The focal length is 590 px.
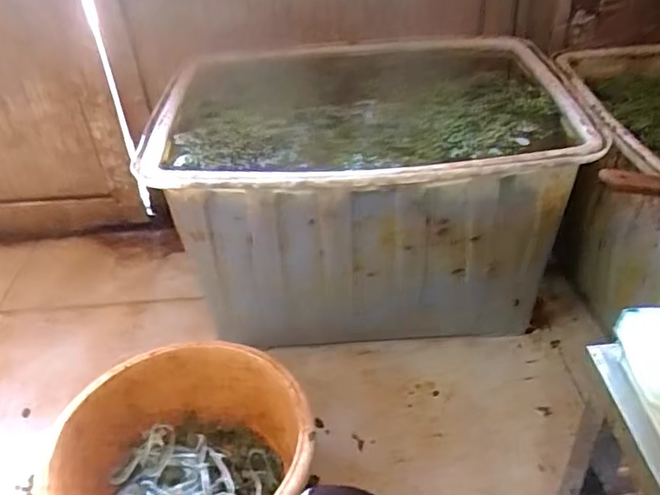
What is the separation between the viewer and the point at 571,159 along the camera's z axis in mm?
921

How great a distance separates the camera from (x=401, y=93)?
3.935 ft

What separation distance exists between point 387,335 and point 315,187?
456 millimetres

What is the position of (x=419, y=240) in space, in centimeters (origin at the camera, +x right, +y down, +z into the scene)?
(15.2, -1.2, 99.7)

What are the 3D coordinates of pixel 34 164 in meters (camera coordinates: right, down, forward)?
(-0.779, -0.218, 1.581)

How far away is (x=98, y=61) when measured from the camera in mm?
1410

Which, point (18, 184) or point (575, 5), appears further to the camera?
point (18, 184)

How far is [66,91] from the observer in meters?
1.461

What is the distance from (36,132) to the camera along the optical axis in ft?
5.059

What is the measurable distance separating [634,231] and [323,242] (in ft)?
1.746

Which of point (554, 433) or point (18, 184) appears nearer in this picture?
point (554, 433)

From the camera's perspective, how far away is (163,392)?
104.7cm

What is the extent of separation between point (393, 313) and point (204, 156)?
0.466m

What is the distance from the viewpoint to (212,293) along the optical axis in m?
1.142

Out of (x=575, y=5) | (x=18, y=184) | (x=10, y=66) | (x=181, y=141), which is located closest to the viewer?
(x=181, y=141)

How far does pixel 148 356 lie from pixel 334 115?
54.7 centimetres

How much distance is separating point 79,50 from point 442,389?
1118mm

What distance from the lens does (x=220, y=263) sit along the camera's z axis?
106.4cm

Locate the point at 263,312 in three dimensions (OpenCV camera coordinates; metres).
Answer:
(-0.130, 0.126, 1.149)

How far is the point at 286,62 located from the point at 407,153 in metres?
0.657

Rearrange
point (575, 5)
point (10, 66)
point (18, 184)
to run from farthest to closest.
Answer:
point (18, 184) → point (10, 66) → point (575, 5)

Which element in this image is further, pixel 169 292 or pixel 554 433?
pixel 169 292

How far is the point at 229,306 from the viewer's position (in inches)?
45.59
